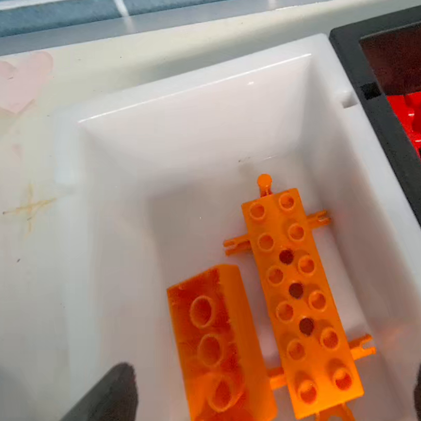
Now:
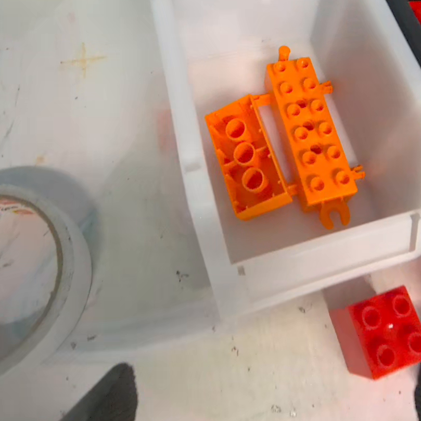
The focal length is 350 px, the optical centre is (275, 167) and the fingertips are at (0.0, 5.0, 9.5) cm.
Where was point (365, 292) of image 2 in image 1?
out of view
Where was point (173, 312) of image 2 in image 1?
out of view
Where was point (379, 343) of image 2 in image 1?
out of view
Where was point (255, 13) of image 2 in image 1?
[222, 142]
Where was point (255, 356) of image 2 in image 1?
out of view
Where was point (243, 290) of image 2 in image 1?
out of view
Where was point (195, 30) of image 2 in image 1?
[146, 175]
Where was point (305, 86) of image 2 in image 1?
[290, 234]
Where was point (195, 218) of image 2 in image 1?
out of view
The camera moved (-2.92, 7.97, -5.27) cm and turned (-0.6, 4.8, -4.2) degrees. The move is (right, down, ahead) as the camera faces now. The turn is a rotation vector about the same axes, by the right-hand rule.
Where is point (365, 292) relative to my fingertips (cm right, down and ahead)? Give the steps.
Same point in image 1: out of view, so can't triangulate
Depth ≈ 20.9 cm
Right of the camera ≈ 5.4 cm
Down from the camera ≈ 6.9 cm
Offset = (right, down, depth) - fingertips = (5.4, 6.9, 20.9) - (0.0, 5.0, 9.5) = (5.4, 1.9, 11.4) cm
Between the fingers? no
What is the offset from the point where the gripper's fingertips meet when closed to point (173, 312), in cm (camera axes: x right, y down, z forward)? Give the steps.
Same point in image 1: out of view, so can't triangulate
Depth ≈ 19.4 cm
Right of the camera ≈ -5.6 cm
Down from the camera ≈ 7.5 cm
Offset = (right, down, depth) - fingertips = (-5.6, 7.5, 19.4) - (0.0, 5.0, 9.5) = (-5.6, 2.5, 9.9) cm
Between the fingers? no
